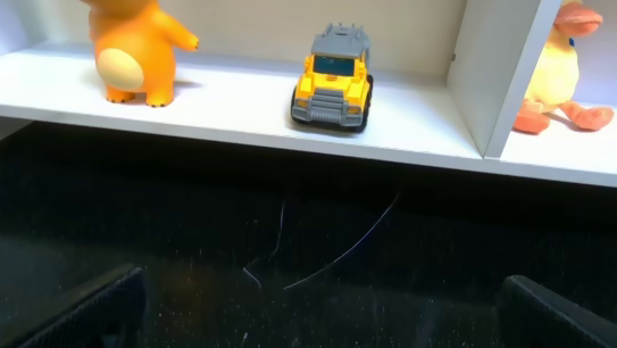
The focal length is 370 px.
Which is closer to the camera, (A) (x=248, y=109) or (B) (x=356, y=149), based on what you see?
(B) (x=356, y=149)

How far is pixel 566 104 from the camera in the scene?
346mm

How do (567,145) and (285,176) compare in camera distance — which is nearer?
(567,145)

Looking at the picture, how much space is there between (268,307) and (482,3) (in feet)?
1.050

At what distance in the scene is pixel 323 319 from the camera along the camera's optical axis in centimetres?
26.3

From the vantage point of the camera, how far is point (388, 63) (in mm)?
449

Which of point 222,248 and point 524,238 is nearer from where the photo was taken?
point 222,248

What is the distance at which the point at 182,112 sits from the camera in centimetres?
32.9

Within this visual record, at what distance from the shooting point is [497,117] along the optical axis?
0.903 feet

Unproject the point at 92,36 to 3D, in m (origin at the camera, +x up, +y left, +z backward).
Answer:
(0.115, 0.182, -0.307)

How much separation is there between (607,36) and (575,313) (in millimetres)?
414

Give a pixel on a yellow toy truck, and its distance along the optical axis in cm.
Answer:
(333,77), 28.7 cm

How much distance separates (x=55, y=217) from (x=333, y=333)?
27.7 centimetres

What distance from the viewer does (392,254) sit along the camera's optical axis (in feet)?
1.054

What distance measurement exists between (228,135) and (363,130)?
0.369ft

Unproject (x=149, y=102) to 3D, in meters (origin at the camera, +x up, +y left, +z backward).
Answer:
(0.065, 0.145, -0.333)

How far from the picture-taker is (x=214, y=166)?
0.425 meters

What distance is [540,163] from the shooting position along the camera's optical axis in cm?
28.8
